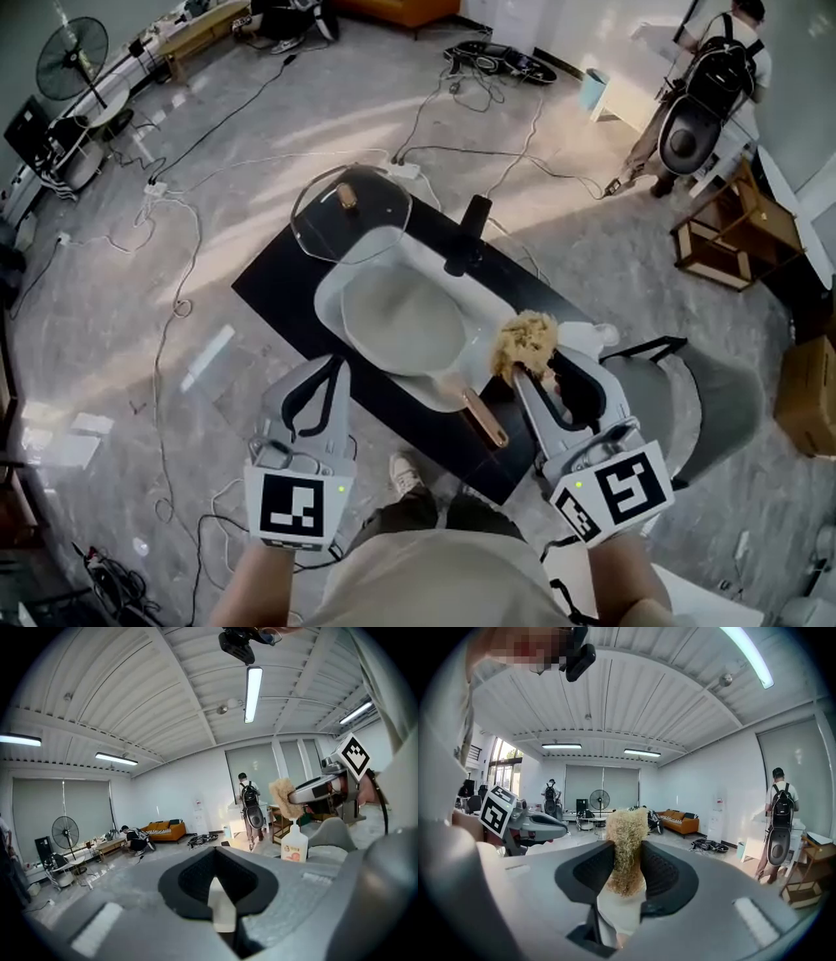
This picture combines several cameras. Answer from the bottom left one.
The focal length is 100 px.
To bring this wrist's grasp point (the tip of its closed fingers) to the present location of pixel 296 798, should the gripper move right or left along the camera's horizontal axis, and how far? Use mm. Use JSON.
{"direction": "right", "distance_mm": 159}

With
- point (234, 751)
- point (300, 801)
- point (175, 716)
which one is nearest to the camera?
point (300, 801)

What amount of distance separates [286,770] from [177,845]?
3.84 meters

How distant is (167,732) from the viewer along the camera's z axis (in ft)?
6.45

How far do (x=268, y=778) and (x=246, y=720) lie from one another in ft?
5.90

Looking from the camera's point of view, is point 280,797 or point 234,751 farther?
point 234,751

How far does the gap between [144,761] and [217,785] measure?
8.845 feet

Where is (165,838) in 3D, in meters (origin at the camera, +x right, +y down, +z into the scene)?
(-1.379, 1.280, 2.663)

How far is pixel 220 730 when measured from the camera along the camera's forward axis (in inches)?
90.71

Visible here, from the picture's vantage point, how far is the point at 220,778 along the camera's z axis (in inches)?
115.14

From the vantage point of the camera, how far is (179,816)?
3.24 meters

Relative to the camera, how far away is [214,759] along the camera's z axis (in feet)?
9.61

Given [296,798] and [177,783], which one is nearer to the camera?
[296,798]

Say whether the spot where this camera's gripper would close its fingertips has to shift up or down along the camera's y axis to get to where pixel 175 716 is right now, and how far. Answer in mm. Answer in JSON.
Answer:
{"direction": "up", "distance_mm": 1589}

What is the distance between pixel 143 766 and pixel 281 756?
470.0 cm

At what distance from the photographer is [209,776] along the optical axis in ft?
9.80

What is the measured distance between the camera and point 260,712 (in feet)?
5.39

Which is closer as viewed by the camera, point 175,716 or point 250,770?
point 175,716

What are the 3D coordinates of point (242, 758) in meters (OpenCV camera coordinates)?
(0.929, -1.158, 2.850)

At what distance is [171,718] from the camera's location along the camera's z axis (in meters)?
1.55

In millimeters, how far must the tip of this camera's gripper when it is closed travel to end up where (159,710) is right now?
2157

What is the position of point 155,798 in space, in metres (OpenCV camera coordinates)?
(-2.122, 0.108, 3.407)

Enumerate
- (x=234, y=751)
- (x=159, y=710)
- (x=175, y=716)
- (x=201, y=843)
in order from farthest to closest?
(x=234, y=751) > (x=201, y=843) > (x=175, y=716) > (x=159, y=710)

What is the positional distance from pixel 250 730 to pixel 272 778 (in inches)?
60.26

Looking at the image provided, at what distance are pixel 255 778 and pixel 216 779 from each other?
1.19 meters

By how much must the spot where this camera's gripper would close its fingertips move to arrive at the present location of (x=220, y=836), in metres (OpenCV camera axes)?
(0.240, 1.109, 2.574)

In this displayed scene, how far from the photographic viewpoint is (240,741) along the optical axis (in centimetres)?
275.5
